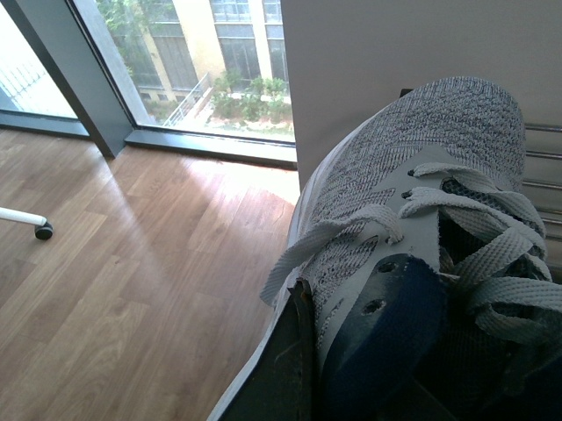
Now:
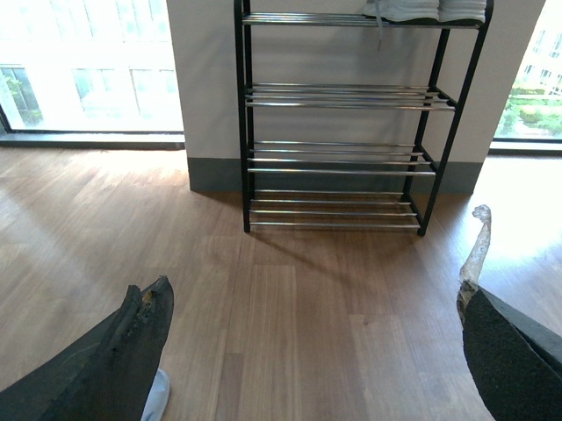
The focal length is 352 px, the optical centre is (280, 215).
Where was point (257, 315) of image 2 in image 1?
hidden
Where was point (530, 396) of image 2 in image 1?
on the gripper
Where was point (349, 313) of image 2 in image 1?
hidden
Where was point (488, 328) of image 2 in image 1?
on the gripper
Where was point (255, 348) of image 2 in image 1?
hidden
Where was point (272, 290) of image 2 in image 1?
hidden
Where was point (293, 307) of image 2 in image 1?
hidden
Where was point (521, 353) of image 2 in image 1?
on the gripper
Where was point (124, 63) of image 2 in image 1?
out of view
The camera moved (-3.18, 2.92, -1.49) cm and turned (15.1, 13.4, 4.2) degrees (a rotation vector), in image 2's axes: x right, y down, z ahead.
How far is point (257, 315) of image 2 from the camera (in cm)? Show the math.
Same point in image 1: hidden, so can't triangulate
Estimated depth ~ 72.0 cm
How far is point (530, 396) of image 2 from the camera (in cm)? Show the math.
Same point in image 1: it moves with the camera, so can't triangulate
Estimated depth ~ 7.1 cm
